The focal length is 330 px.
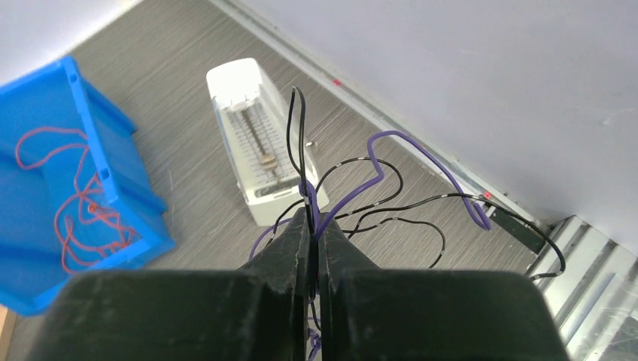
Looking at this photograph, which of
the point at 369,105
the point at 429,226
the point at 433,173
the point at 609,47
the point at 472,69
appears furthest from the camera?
the point at 369,105

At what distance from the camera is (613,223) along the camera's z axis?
336 mm

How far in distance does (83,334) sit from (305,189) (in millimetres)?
143

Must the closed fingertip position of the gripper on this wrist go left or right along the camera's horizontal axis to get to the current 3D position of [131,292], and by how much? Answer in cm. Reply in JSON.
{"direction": "left", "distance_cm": 1.6}

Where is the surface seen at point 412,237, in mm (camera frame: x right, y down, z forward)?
(107, 65, 380)

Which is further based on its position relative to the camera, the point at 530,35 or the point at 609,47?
the point at 530,35

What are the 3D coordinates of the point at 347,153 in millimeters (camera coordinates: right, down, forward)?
(35, -36, 425)

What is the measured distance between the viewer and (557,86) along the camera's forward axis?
0.888 feet

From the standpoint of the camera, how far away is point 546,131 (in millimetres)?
311

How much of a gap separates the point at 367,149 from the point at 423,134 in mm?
97

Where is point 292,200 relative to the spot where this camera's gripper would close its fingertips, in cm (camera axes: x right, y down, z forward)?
(-2.8, 0.4, 20.3)

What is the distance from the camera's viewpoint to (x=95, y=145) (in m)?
0.323

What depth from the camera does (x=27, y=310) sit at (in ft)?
1.056

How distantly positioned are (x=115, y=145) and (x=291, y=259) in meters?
0.378

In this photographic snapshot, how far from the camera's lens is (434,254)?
371mm

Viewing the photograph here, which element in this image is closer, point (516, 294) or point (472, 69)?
point (516, 294)

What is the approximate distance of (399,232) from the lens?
38.3 centimetres

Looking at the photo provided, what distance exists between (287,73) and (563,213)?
1.317ft

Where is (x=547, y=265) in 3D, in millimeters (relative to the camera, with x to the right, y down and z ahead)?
(249, 92, 354)

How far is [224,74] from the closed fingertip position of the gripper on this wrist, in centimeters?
14.3

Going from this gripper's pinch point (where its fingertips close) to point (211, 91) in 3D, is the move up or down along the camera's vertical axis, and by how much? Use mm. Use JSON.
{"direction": "up", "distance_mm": 81}

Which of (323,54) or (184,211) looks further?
(323,54)

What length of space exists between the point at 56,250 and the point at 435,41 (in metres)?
0.502

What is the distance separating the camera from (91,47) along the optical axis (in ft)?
1.735

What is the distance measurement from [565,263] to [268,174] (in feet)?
1.103

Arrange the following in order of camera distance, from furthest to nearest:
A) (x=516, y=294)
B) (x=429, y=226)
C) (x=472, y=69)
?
(x=429, y=226)
(x=472, y=69)
(x=516, y=294)

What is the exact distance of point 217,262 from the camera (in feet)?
1.268
